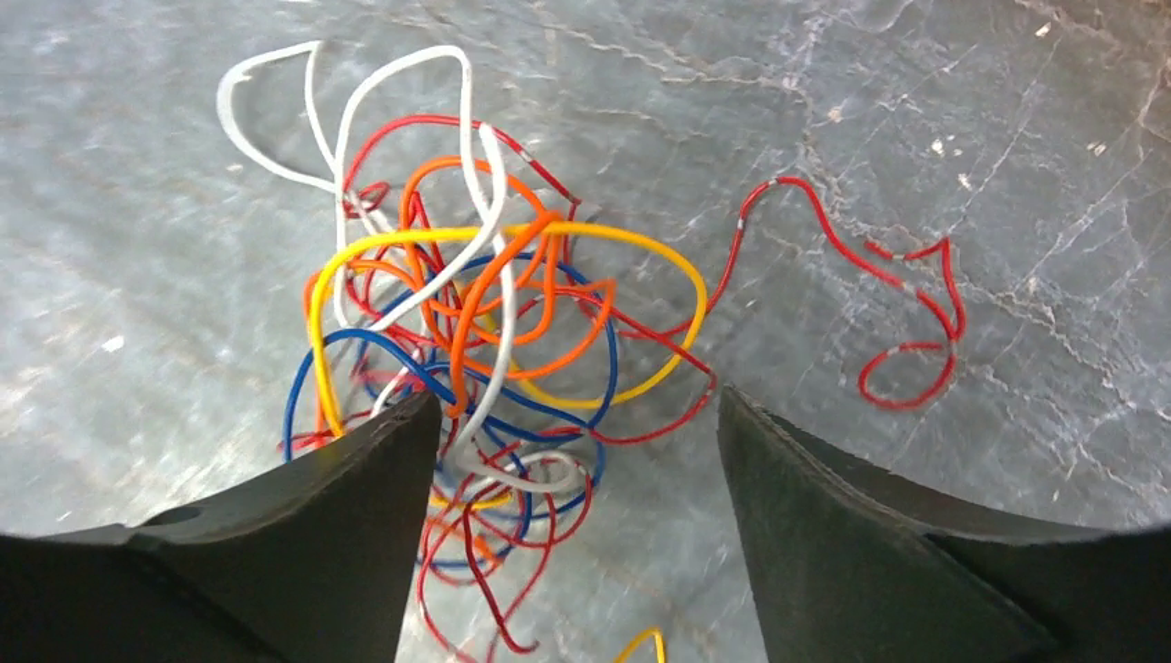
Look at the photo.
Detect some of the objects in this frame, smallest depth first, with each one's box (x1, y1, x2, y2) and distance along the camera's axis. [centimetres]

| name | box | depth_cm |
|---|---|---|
| orange wire | [447, 211, 561, 416] | 14.9 |
| orange wire | [436, 279, 616, 380] | 16.4 |
| orange wire | [399, 156, 544, 345] | 16.8 |
| white wire | [465, 450, 588, 494] | 17.2 |

